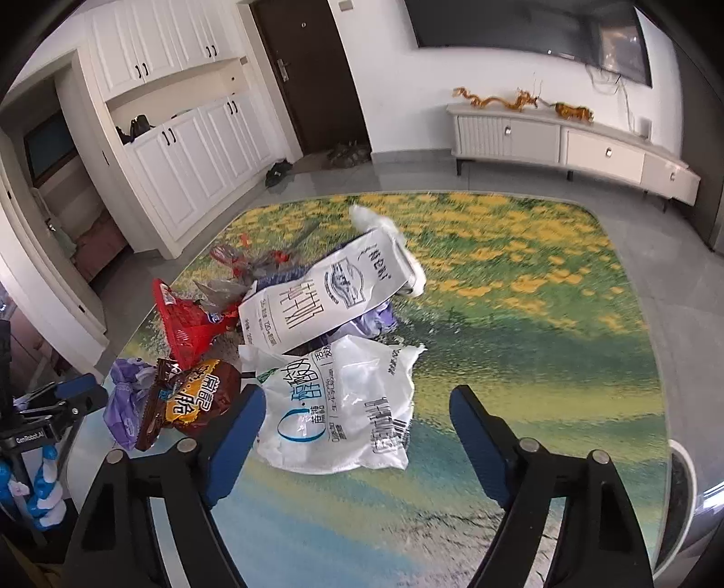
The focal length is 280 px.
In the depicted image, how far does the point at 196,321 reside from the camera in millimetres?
202

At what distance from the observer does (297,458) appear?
143 millimetres

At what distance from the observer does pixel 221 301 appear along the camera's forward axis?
23.4cm

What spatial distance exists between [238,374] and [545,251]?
29.5cm

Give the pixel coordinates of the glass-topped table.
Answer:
(521, 362)

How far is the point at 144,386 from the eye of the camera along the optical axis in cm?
20.9

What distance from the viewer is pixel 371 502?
13.1cm

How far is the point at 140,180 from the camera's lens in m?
1.226

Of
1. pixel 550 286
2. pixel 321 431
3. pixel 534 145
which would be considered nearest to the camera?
pixel 321 431

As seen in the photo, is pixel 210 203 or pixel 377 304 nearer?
pixel 377 304

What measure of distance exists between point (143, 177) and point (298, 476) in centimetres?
200.2

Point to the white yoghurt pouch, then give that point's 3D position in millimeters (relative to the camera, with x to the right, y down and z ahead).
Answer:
(340, 407), at (-9, 49, 144)

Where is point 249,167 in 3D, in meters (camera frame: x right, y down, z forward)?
(-0.957, -1.317, 2.088)

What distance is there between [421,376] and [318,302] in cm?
8.3

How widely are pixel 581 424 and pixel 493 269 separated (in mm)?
153

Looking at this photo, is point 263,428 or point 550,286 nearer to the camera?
point 263,428

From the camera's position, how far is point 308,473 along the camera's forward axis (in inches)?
5.95

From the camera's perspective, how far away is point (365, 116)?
154.9 cm

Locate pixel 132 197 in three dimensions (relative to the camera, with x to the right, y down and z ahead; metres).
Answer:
(-1.487, -0.781, 1.262)
